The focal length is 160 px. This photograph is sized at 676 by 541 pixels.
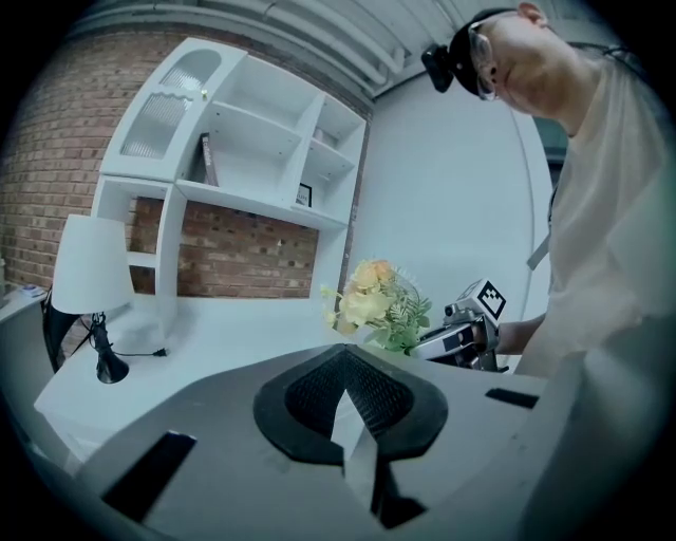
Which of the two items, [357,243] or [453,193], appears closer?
[453,193]

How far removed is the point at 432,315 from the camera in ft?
2.33

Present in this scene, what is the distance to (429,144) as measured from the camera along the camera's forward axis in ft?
2.44

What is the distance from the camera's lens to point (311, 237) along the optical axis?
3.177ft

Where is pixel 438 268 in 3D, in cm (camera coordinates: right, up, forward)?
(48.2, -0.2, 70.9)

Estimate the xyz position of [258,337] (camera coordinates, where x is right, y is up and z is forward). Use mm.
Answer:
(-325, -273, 559)

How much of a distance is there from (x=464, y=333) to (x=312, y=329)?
0.66m

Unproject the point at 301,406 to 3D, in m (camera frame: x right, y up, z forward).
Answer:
(-0.019, -0.067, 0.062)

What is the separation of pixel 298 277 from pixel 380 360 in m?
0.92

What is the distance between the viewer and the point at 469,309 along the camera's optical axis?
21.4 cm

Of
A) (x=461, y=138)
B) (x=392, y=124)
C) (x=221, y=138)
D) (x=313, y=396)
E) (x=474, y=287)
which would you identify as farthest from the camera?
(x=392, y=124)

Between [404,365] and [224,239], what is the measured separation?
2.839 ft

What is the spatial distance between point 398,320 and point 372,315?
0.128 ft

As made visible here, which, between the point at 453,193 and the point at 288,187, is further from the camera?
the point at 453,193

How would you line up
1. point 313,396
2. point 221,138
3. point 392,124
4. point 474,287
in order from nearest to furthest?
point 313,396 → point 474,287 → point 221,138 → point 392,124

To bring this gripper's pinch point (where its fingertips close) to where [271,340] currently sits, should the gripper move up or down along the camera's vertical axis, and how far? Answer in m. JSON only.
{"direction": "down", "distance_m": 0.228}

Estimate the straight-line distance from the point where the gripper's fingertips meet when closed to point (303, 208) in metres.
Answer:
0.57

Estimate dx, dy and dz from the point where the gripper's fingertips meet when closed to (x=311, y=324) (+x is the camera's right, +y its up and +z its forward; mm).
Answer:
(-157, -234, 666)

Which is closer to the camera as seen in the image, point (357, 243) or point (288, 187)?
point (288, 187)

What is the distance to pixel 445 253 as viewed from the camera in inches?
27.14

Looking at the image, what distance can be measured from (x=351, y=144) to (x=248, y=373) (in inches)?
40.20

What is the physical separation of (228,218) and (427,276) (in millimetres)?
1030

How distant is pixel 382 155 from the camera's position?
101.2 cm

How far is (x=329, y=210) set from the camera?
0.84 m

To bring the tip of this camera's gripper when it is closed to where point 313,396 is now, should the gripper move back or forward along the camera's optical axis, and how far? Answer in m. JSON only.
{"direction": "back", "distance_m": 0.040}

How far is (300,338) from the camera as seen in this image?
626 mm

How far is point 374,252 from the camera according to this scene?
102.1 centimetres
